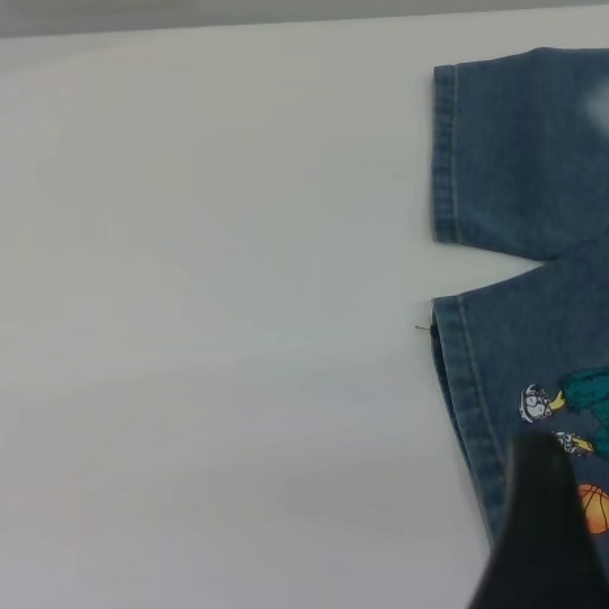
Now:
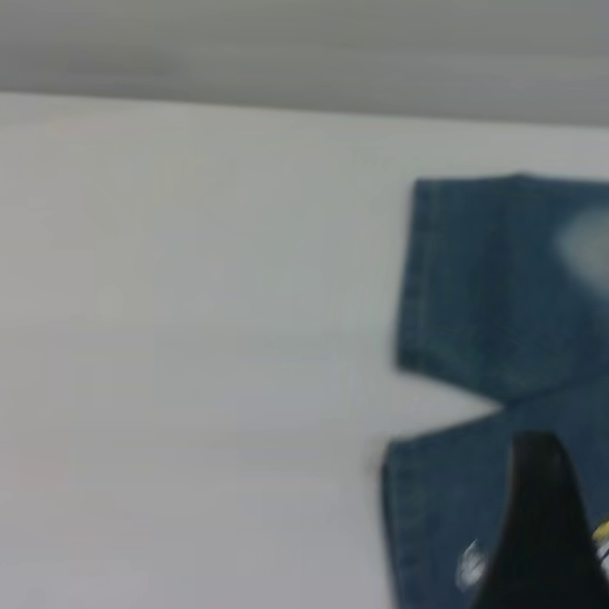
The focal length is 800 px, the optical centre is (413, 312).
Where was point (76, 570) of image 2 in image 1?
[140, 440]
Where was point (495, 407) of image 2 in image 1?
[539, 265]
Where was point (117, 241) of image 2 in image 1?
[149, 154]
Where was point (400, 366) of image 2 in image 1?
[438, 239]
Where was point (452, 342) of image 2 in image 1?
[489, 209]
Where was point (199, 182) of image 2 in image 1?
[223, 95]
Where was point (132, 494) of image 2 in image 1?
[188, 370]
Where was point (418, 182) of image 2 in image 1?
[436, 70]
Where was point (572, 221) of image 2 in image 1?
[600, 88]
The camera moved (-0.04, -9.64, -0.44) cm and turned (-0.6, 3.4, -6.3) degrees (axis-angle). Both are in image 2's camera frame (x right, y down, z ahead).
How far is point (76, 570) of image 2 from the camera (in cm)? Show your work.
In image 1: (140, 440)
Lens distortion: small
With the camera's turn undone = (140, 440) rotated by (0.6, -3.4, 6.3) degrees = (74, 400)
Disparity in y = 400 - 570 = -170 px
Pixels from centre = 400 - 312 = 88 px
Depth = (focal length * move down - pixels from centre * move ahead) / disparity = (800 * (-9.64) - 88 * (-0.44)) / (-170) = (-7712 - (-38.72)) / (-170) = -7673.28 / (-170) = 45.1 cm
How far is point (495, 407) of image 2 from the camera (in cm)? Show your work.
In image 1: (539, 265)
Lens distortion: small
With the camera's turn undone = (539, 265) rotated by (0.6, -3.4, 6.3) degrees = (496, 268)
Disparity in y = 268 - 407 = -139 px
Pixels from centre = 268 - 312 = -44 px
Depth = (focal length * move down - pixels from centre * move ahead) / disparity = (800 * (-9.64) - (-44) * (-0.44)) / (-139) = (-7712 - 19.36) / (-139) = -7731.36 / (-139) = 55.6 cm
